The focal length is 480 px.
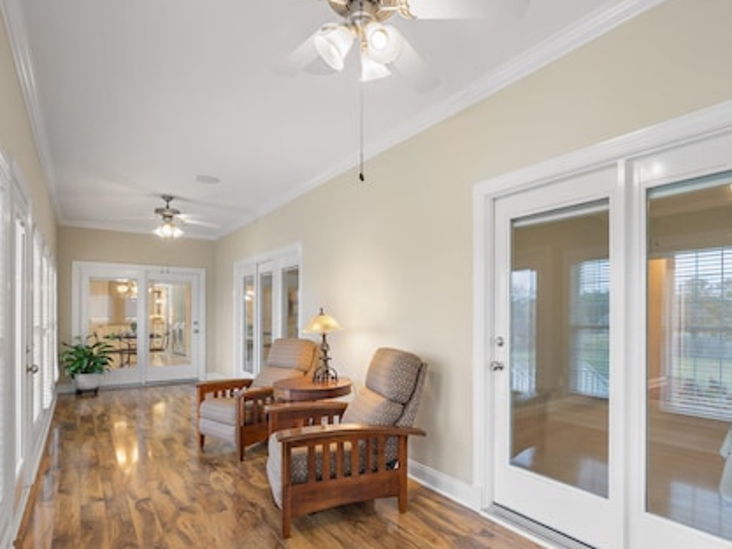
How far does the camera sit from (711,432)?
1789 millimetres

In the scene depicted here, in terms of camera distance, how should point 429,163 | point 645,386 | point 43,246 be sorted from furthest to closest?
point 43,246 > point 429,163 > point 645,386

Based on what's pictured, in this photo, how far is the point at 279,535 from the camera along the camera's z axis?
8.36 feet

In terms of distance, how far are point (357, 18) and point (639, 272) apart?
5.18 feet

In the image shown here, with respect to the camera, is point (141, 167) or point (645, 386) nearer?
point (645, 386)

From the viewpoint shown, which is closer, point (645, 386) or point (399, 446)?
point (645, 386)

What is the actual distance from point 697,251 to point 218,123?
3.26 metres

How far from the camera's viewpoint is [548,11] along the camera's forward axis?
2232 mm

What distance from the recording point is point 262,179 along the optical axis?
5228mm

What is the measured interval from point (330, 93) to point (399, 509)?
8.56 feet

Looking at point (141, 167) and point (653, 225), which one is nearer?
point (653, 225)

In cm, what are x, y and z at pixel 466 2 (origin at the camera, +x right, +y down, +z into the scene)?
(36, -94, 172)

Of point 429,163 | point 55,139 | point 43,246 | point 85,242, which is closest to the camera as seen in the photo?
point 429,163

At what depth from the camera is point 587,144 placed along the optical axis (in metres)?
2.27

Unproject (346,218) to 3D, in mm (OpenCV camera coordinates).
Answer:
(-136, -482, 4400)

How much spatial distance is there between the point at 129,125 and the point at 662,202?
12.0 feet

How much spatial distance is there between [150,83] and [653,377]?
326cm

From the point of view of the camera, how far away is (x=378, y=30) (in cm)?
187

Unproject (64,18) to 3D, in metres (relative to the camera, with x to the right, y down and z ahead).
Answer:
(-1.38, -1.19, 2.59)

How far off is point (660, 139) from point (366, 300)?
2.57 meters

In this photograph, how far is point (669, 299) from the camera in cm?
196

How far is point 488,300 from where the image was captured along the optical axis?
2773 mm

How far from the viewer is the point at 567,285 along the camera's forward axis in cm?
244
